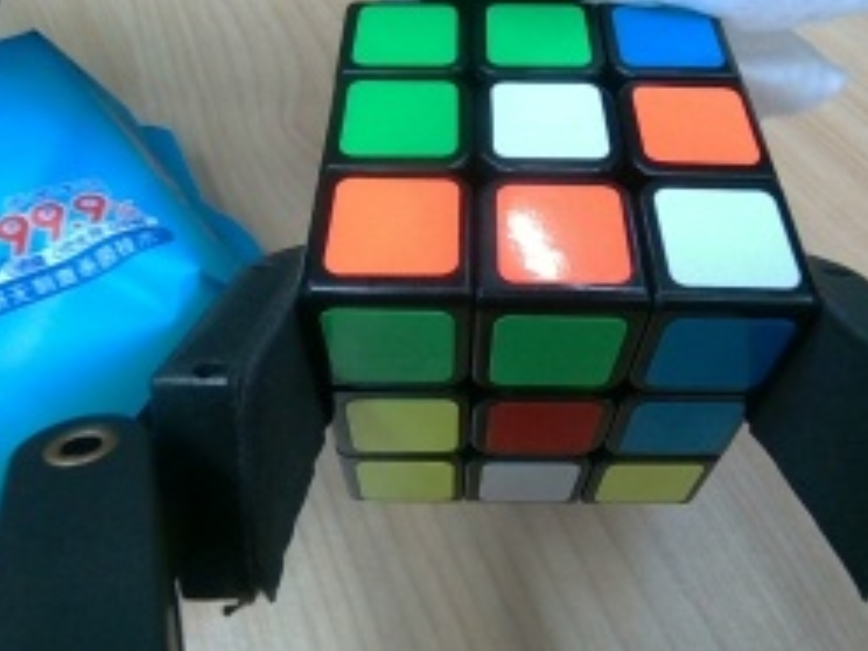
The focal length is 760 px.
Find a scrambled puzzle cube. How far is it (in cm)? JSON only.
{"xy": [561, 295], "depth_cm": 7.2}
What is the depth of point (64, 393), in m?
0.13
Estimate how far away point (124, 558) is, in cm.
5.1
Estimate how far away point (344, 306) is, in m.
0.07
